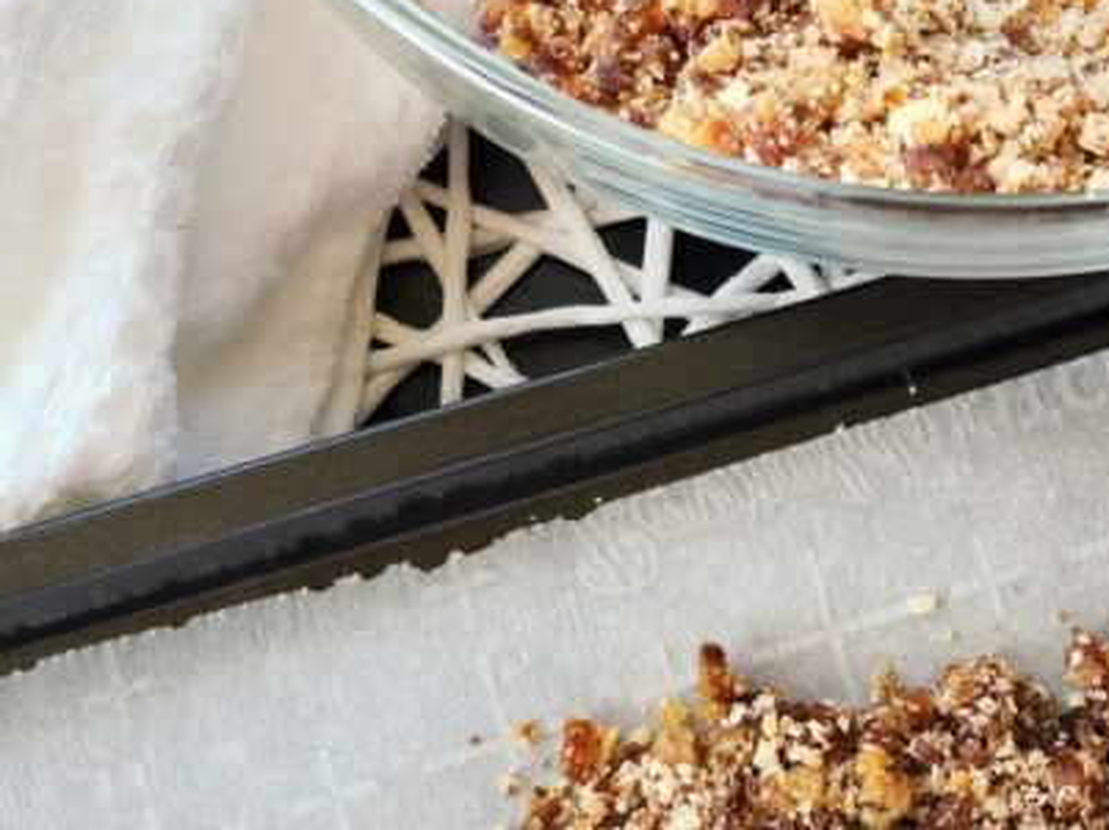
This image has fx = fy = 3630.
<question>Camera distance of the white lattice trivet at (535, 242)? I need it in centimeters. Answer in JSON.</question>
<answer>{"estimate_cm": 67.8}</answer>
